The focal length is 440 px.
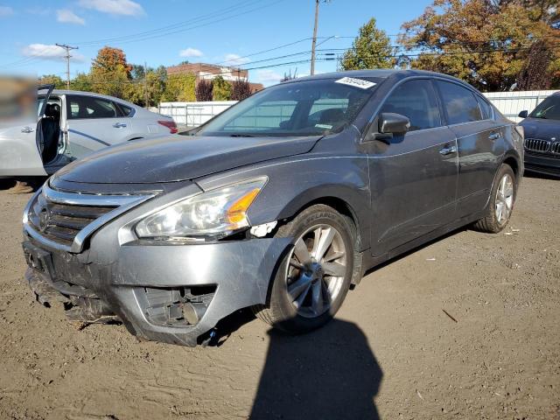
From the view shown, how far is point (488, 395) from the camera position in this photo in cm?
226

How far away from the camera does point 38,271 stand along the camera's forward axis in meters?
2.68

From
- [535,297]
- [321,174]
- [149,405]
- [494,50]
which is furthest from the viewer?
[494,50]

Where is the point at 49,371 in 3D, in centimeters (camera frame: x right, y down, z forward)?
(-128, 90, 246)

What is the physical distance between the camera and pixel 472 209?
4.36m

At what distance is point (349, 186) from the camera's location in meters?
2.87

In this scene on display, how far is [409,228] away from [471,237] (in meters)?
1.90

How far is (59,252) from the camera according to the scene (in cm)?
240

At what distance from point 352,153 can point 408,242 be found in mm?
1016

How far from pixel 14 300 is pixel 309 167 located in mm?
2472

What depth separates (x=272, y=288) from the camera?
2475mm

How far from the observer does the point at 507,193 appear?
5086 millimetres

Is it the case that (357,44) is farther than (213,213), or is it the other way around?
(357,44)

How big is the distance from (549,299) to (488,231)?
1.73 metres

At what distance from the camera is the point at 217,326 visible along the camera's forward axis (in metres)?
2.86

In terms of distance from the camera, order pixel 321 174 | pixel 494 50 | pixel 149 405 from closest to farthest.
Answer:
pixel 149 405
pixel 321 174
pixel 494 50

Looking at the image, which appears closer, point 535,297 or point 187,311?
point 187,311

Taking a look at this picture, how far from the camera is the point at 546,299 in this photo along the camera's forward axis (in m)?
3.41

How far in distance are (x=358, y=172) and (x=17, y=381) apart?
7.65 ft

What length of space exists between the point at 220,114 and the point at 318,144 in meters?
1.75

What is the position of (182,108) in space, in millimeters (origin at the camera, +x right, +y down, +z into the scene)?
(-8761, -9075, 39719)

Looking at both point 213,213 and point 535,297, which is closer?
point 213,213

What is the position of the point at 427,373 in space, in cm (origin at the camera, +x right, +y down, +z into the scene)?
(82, 91, 246)
